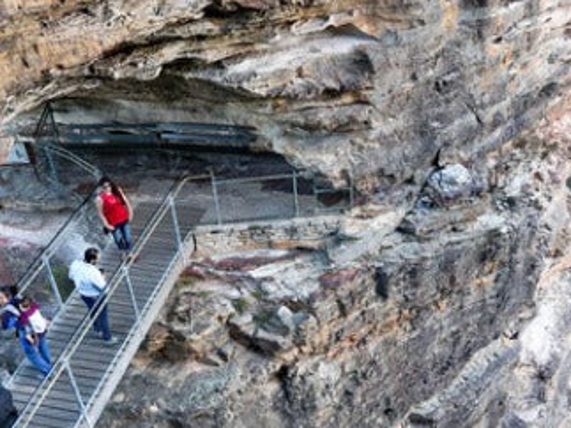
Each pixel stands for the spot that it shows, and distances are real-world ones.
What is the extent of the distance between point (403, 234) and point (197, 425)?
4.37 m

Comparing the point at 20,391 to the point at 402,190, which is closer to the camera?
the point at 20,391

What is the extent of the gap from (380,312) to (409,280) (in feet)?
2.21

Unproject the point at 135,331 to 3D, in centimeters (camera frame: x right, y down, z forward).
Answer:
(-191, 149, 1013)

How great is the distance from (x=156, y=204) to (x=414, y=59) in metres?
4.55

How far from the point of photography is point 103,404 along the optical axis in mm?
9608

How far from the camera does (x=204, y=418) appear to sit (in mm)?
10856

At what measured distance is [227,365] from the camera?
1127cm

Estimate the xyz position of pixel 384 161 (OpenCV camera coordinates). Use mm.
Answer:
(1525, -810, 12025)

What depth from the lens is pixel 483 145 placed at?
13079mm

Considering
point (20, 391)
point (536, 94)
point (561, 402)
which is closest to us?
point (20, 391)

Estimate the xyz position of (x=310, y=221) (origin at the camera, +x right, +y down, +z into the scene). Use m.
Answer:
(0.38, 0.11, 12.06)

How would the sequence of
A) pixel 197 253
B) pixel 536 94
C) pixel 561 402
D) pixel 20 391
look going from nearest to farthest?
pixel 20 391, pixel 197 253, pixel 536 94, pixel 561 402

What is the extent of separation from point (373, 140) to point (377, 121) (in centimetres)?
35

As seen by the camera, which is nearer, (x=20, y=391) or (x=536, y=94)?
(x=20, y=391)

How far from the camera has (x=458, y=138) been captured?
12.7m

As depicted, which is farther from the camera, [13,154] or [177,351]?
[13,154]

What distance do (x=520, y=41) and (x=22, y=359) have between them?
909cm

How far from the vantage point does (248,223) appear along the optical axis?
11.9 meters

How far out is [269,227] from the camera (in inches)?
469

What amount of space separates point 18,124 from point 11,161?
1.23 m

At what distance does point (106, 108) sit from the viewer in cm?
1206

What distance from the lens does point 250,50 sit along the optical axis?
10.7 metres
